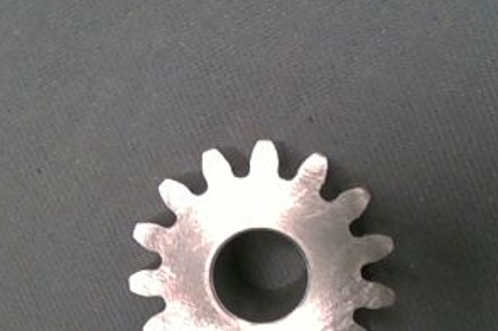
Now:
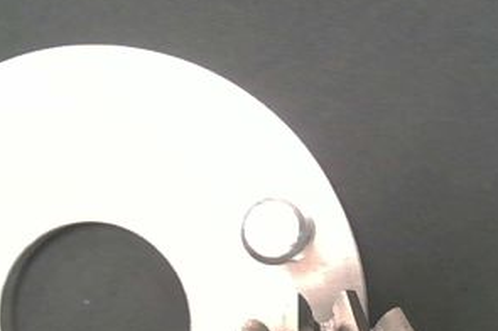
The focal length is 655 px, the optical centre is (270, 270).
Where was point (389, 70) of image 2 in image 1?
out of view
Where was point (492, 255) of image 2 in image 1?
[41, 117]
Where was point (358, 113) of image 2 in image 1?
out of view
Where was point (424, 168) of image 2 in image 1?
out of view
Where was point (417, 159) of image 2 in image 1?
out of view
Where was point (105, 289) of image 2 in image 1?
out of view
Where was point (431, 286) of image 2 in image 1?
out of view
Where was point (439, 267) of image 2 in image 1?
out of view
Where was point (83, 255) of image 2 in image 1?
out of view
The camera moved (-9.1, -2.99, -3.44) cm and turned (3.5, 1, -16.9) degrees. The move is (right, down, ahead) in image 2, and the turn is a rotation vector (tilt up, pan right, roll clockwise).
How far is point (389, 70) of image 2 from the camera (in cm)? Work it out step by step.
Same point in image 1: out of view, so can't triangulate
Depth by eye ≈ 15.8 cm
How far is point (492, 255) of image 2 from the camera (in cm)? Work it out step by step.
Same point in image 1: (41, 117)
Lens distortion: small
With the camera's turn undone = (41, 117) rotated by (-3.5, -1, 16.9) degrees = (80, 97)
Disparity in x = 80 - 492 = -412 px
Pixels from centre = 80 - 270 = -190 px
Depth = (focal length × move right - pixels from centre × move ahead) / disparity = (655 × (-9.1) - (-190) × (-3.44)) / (-412) = (-5960.5 - 653.6) / (-412) = -6614.1 / (-412) = 16.1 cm
